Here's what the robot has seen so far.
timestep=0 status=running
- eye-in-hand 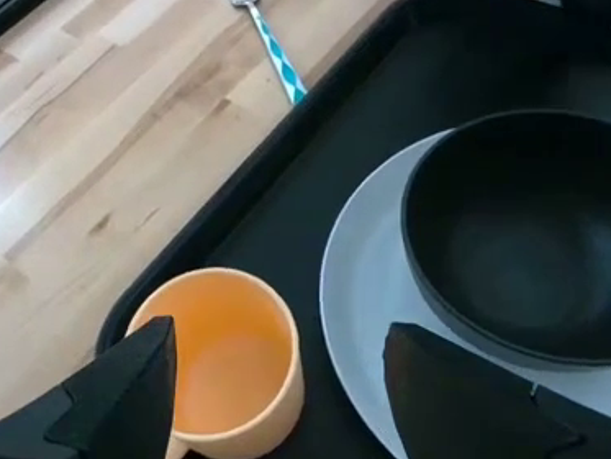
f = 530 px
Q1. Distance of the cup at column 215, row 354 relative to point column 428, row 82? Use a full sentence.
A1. The vector from point column 428, row 82 to the cup at column 215, row 354 has a length of 11.5 inches.

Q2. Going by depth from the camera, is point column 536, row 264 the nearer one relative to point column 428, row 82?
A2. yep

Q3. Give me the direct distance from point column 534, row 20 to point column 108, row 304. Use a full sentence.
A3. The 3D distance between point column 534, row 20 and point column 108, row 304 comes to 16.2 inches.

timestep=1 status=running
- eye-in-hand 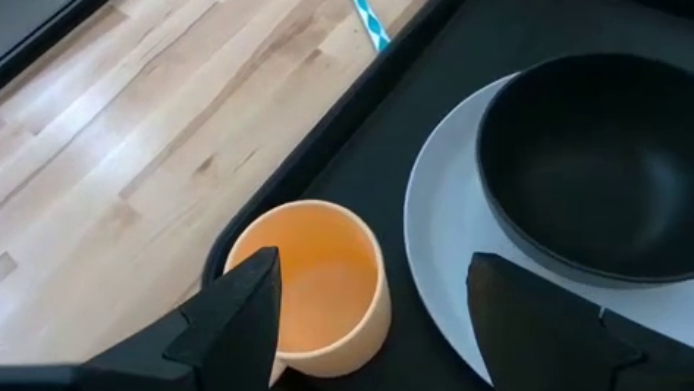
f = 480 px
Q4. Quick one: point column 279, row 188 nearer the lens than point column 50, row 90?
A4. yep

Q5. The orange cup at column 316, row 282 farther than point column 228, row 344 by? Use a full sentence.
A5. The range offset of the orange cup at column 316, row 282 beyond point column 228, row 344 is 10.7 inches.

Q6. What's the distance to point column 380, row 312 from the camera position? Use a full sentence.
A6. The picture puts point column 380, row 312 at a depth of 11.0 inches.

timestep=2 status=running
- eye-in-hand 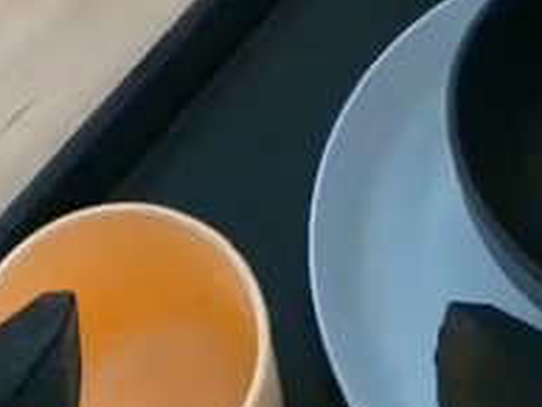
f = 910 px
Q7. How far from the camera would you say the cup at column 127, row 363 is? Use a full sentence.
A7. From where the picture was taken, the cup at column 127, row 363 is about 13.3 inches away.

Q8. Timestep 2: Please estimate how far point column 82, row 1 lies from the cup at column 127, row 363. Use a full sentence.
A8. A straight line from point column 82, row 1 to the cup at column 127, row 363 would be 7.7 inches long.

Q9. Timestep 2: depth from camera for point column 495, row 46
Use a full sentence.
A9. The distance from the camera to point column 495, row 46 comes out to 12.6 inches.

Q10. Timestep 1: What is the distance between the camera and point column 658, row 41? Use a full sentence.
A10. The distance between the lens and point column 658, row 41 is 16.3 inches.

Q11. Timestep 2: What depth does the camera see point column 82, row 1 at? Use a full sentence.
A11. The picture puts point column 82, row 1 at a depth of 17.4 inches.

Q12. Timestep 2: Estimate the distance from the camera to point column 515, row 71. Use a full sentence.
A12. Point column 515, row 71 is at a depth of 13.1 inches.

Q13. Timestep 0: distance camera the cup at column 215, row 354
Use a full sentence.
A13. Looking through the camera, the cup at column 215, row 354 is about 13.3 inches away.

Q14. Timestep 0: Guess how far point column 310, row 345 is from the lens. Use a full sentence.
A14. Point column 310, row 345 has a depth from the camera of 14.1 inches.

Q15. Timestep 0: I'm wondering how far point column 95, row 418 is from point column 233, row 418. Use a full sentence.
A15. The estimated distance from point column 95, row 418 to point column 233, row 418 is 11.1 inches.

